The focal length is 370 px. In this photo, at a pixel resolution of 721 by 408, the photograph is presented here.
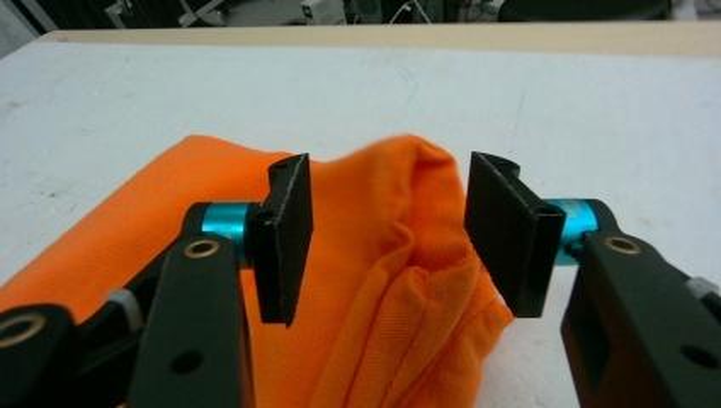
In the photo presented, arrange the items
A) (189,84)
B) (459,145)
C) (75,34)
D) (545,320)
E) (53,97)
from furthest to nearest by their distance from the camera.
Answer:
(75,34) > (53,97) > (189,84) > (459,145) > (545,320)

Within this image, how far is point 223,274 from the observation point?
65 mm

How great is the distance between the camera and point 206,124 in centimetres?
28.7

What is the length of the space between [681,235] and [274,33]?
0.377 m

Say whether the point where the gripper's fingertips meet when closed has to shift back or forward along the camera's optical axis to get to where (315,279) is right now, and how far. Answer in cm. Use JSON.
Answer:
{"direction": "forward", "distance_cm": 4.8}

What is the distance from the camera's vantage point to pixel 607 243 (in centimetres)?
7.2

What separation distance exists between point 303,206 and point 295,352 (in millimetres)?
72

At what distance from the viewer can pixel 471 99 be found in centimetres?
24.2

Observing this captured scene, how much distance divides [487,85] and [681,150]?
112mm

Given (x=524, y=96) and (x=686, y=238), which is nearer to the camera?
(x=686, y=238)

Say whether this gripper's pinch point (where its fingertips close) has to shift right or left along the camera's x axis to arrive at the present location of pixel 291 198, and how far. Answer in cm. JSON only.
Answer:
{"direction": "left", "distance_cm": 2.6}

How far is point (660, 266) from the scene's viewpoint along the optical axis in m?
0.067

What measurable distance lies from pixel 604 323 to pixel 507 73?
22.6 centimetres

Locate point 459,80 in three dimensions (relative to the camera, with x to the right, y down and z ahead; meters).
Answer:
(0.070, -0.086, 0.258)

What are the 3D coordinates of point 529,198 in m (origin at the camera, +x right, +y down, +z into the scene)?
(0.038, -0.001, 0.083)

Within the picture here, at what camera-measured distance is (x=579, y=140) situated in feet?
0.660

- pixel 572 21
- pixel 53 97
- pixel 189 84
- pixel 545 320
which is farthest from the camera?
pixel 572 21

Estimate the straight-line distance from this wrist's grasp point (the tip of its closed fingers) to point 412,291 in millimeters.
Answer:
30

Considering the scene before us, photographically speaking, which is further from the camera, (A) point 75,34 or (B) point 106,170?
(A) point 75,34

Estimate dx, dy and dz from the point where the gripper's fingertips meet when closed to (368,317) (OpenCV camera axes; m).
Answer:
(-0.006, 0.034, 0.020)

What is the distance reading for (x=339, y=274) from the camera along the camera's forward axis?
157 mm

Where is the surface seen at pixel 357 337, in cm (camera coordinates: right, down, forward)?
(-0.1, 4.7, 13.0)

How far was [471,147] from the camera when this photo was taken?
0.214 meters

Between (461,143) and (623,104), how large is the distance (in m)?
0.095

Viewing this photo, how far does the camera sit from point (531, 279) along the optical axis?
8.1 cm

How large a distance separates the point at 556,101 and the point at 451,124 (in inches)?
2.56

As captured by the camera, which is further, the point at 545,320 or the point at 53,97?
the point at 53,97
